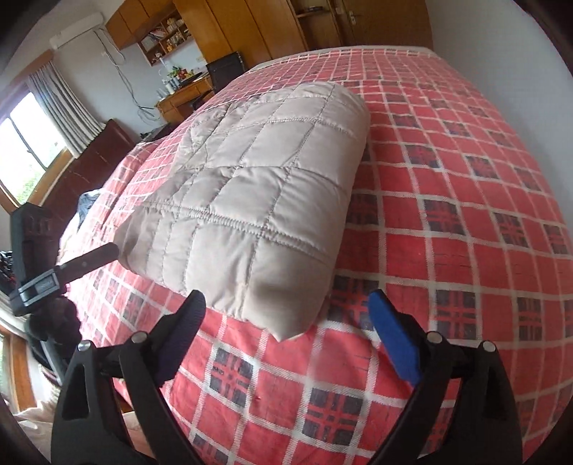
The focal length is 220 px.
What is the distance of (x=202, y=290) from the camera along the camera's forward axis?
149 mm

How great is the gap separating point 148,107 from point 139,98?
0.761 ft

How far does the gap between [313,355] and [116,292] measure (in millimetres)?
341

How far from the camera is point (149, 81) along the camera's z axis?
2.193 metres

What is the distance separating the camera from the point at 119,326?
0.788ft

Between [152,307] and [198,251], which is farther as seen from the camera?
[152,307]

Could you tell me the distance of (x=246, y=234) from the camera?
14.1 centimetres

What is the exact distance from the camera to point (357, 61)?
23.31 inches

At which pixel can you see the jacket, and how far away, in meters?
(258, 200), 0.151 meters

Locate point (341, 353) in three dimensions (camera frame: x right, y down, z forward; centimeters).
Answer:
(4.1, 9.2, 14.8)

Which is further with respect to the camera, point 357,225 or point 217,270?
point 357,225

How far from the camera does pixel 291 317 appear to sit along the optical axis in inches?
4.95

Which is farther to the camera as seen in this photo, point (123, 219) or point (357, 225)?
point (123, 219)

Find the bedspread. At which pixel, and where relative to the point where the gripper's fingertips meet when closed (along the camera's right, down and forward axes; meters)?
(447, 214), offset (0.162, -0.057, 0.052)

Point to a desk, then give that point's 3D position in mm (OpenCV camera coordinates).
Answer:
(182,96), at (-1457, -1902, 2332)

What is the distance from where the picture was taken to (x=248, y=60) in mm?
1782

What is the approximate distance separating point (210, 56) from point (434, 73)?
243.3cm

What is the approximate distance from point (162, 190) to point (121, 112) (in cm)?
327.0

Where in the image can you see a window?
[28, 150]

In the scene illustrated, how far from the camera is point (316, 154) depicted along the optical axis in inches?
6.53

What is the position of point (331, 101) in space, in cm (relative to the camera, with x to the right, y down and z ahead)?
(4.8, -14.7, 20.7)
